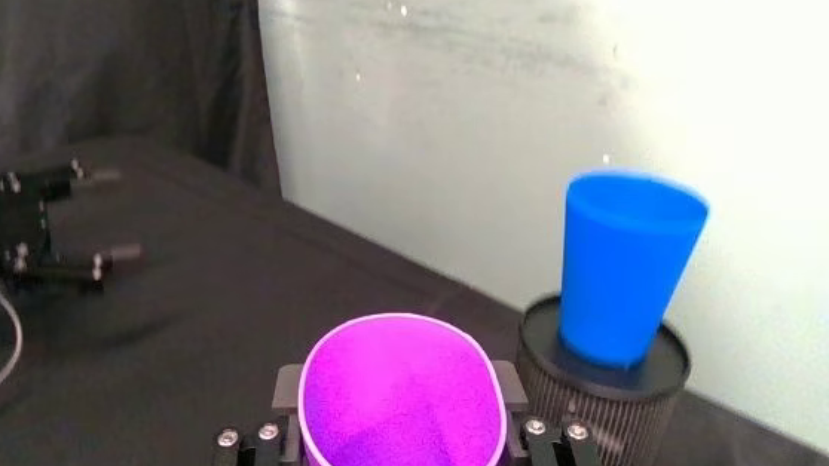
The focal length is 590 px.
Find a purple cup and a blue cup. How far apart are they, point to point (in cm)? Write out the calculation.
Purple cup: pixel (401, 410), depth ≈ 16.9 cm
Blue cup: pixel (606, 224), depth ≈ 25.5 cm
Gap in the image plane ≈ 10.9 cm
Depth gap = 25.5 - 16.9 = 8.6 cm
Straight-line distance = √(gap in the image plane² + depth gap²) = √(10.9² + 8.6²) = 13.9 cm
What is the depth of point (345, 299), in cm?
50.3
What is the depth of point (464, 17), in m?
0.781
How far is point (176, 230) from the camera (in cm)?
61.0
